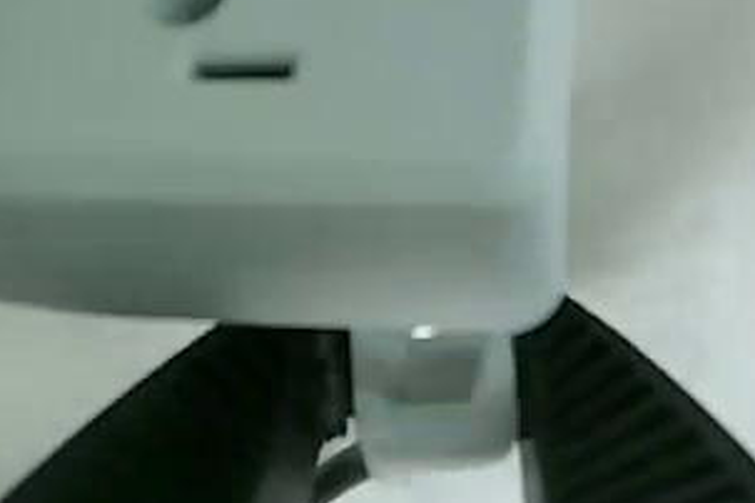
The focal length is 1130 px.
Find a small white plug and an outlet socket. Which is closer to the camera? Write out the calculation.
Small white plug: at (432, 409), depth ≈ 12.0 cm
Outlet socket: at (195, 73), depth ≈ 7.9 cm
Depths: 7.9 < 12.0
Closer: outlet socket
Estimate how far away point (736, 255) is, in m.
0.124
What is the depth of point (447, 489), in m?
0.173
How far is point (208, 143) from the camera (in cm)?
7.6
